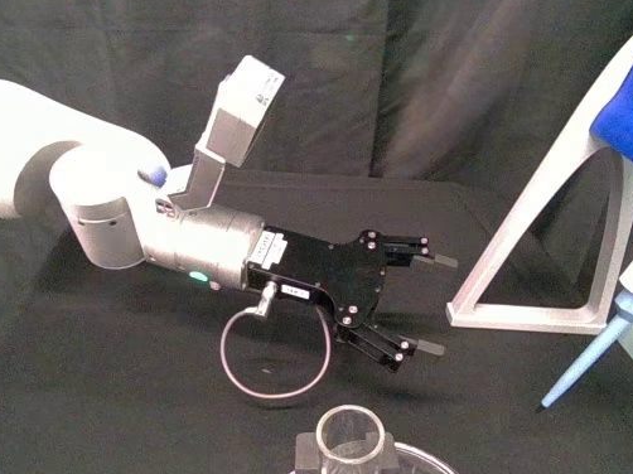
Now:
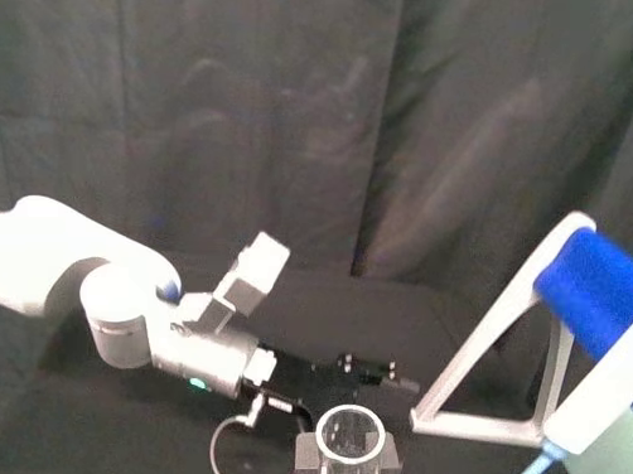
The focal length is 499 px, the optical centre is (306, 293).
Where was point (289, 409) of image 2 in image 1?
[306, 295]
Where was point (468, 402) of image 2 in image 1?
[510, 294]
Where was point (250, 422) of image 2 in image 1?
[261, 312]
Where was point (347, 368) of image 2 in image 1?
[371, 245]
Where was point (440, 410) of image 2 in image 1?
[480, 302]
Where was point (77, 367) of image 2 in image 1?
[75, 284]
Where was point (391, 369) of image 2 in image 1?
[423, 245]
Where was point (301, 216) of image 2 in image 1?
[310, 110]
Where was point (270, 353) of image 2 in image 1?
[279, 236]
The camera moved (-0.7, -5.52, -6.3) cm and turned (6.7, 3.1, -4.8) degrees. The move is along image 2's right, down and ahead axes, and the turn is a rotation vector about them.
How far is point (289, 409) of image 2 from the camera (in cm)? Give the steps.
In image 1: (306, 295)
Lens distortion: small
Without the rotation = (306, 295) rotated by (-6.7, -3.1, 4.8) degrees = (276, 352)
Shift in y = 352 - 409 = -57 px
Pixels from centre = 352 - 293 = 59 px
Depth = (focal length * move down - pixels from centre * move ahead) / shift = (499 * (-5.52) - 59 * (-6.3)) / (-57) = (-2754.48 - (-371.7)) / (-57) = -2382.78 / (-57) = 41.8 cm
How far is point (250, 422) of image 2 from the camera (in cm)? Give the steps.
In image 1: (261, 312)
Lens distortion: small
Without the rotation = (261, 312) rotated by (-6.7, -3.1, 4.8) degrees = (229, 366)
Shift in y = 366 - 422 = -56 px
Pixels from centre = 366 - 293 = 73 px
Depth = (focal length * move down - pixels from centre * move ahead) / shift = (499 * (-5.52) - 73 * (-6.3)) / (-56) = (-2754.48 - (-459.9)) / (-56) = -2294.58 / (-56) = 41.0 cm
